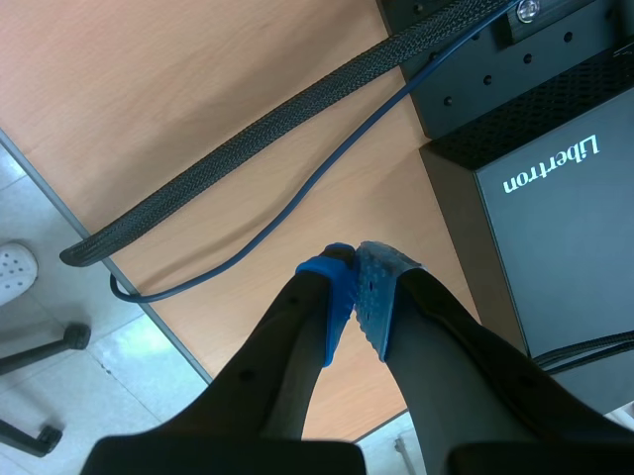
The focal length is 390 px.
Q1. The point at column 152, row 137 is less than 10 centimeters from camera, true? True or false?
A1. False.

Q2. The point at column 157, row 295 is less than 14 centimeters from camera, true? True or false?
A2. False.

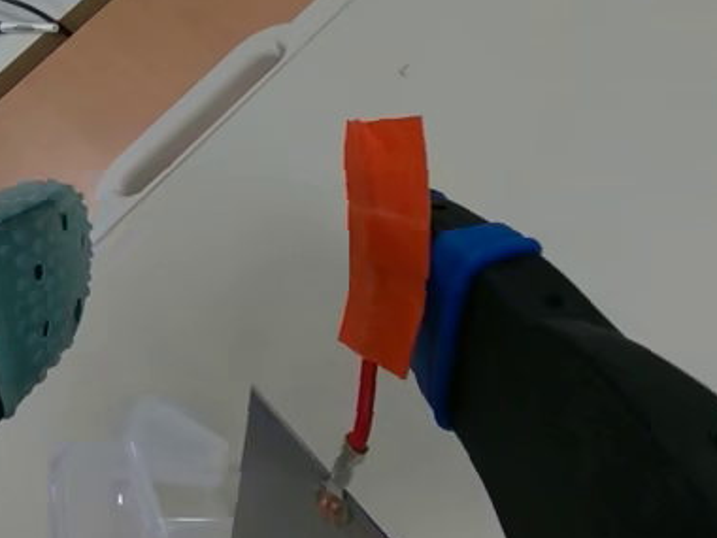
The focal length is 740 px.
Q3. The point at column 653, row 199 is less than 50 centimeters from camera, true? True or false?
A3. True.

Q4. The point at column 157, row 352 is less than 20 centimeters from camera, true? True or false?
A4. False.

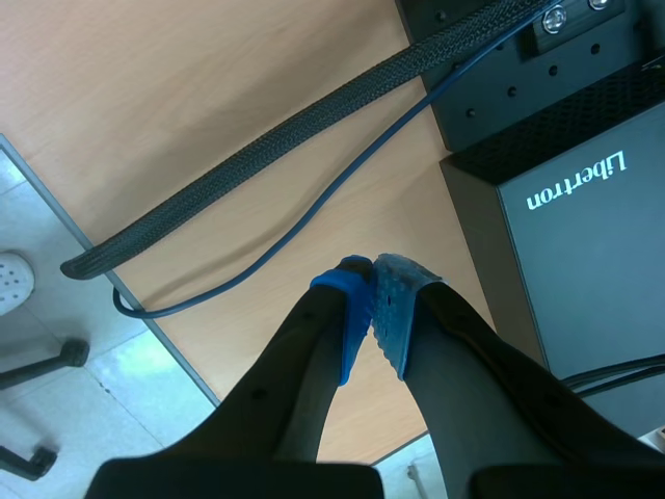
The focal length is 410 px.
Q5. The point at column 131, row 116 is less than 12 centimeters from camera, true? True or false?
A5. False.

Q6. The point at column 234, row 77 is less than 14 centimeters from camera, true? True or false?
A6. False.

